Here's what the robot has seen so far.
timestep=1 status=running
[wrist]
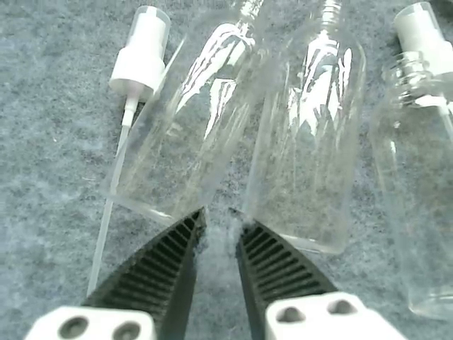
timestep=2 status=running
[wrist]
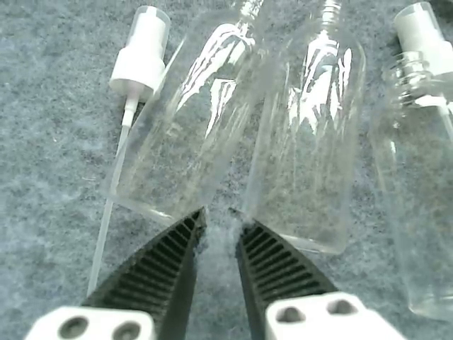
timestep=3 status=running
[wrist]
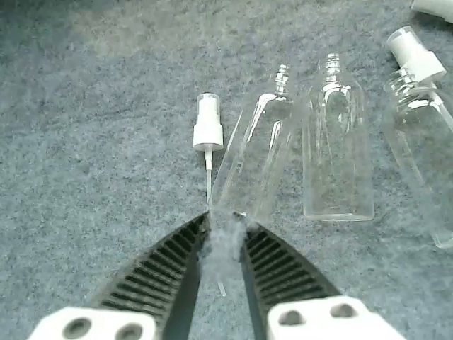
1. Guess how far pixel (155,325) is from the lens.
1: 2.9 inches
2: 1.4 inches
1
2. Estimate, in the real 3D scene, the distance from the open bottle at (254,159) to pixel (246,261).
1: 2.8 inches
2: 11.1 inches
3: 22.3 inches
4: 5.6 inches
4
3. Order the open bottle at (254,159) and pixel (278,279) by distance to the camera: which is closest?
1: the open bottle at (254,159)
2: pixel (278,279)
2
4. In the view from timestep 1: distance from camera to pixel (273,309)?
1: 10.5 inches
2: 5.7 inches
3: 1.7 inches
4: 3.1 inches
4
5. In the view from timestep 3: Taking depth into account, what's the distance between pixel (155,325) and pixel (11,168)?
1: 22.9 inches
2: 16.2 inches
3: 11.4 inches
3
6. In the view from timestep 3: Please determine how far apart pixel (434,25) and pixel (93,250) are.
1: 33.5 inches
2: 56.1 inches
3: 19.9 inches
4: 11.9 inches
4
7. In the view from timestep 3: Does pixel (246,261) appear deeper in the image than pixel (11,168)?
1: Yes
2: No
2
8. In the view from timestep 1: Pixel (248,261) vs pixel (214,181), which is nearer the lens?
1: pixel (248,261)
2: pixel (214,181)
1
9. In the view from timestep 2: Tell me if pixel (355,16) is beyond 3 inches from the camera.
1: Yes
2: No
1
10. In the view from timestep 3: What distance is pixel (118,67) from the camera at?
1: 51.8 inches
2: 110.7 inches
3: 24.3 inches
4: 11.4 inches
4
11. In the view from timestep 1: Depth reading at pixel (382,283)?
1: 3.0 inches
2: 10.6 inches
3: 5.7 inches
3
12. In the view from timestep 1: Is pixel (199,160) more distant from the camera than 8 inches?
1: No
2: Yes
1
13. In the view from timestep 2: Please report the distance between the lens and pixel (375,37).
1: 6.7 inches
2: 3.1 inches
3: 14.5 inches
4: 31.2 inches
1
